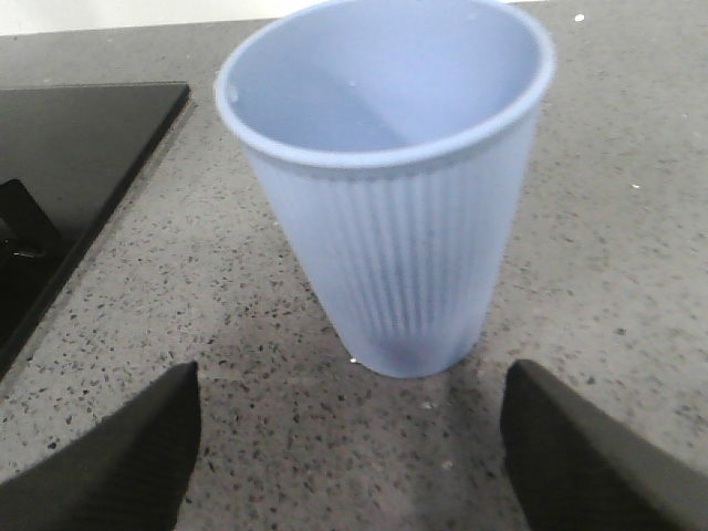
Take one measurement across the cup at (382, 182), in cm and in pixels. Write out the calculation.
True size: about 7.0 cm
Edge pixels: (286, 235), (543, 96)
Apparent size = sqrt((543 - 286)^2 + (235 - 96)^2) = 292 px
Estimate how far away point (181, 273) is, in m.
0.25
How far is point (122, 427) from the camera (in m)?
0.09
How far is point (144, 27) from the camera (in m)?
0.45
